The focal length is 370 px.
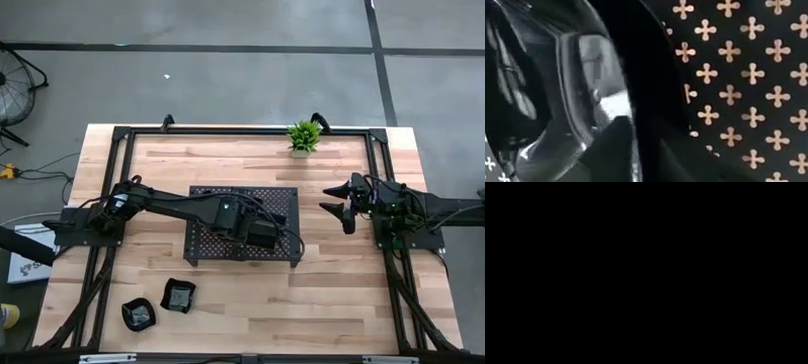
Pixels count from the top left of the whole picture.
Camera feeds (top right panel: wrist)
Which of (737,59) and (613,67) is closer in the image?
(613,67)

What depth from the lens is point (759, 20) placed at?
130 mm

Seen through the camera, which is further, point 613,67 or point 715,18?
point 715,18

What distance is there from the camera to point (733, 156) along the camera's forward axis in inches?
5.72

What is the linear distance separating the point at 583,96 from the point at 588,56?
1.4 centimetres

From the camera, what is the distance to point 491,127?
5.47 inches

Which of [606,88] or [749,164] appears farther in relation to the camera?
[749,164]

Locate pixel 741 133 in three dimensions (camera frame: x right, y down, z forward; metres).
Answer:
(0.035, 0.016, 0.142)

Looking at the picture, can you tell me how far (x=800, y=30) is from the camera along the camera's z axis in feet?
0.42

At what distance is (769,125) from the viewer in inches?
5.44

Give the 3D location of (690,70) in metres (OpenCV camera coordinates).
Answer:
(0.016, -0.008, 0.143)

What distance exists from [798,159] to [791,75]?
0.03m

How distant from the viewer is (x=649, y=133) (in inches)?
4.07

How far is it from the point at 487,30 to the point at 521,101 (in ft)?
0.10

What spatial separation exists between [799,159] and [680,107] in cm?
4.6

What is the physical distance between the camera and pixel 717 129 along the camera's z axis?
5.70 inches

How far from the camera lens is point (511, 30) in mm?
126

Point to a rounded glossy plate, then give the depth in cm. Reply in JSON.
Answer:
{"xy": [547, 87], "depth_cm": 12.7}
